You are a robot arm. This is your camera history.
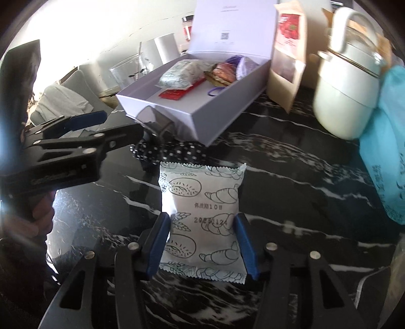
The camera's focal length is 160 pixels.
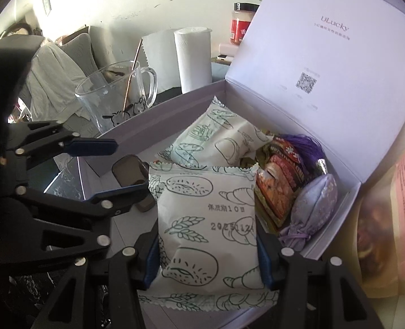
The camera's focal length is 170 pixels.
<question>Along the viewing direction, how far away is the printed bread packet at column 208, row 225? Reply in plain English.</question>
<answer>It's about 8.0 centimeters away.</answer>
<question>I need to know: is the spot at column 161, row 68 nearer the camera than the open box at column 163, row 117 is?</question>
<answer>No.</answer>
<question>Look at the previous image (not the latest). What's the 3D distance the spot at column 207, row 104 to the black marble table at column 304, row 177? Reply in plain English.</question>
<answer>approx 13.5 centimeters</answer>
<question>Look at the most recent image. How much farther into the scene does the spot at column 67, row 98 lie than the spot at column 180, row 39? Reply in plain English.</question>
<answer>Around 36.9 centimeters, I think.</answer>
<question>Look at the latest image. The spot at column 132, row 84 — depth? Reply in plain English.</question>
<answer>The camera is 16.9 centimeters from the spot at column 132, row 84.</answer>
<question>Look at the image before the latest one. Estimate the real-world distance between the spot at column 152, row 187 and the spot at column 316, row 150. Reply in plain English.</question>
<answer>Just about 21.5 centimeters.</answer>
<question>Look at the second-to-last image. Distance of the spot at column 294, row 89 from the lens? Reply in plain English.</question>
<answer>That's 16.6 centimeters.</answer>
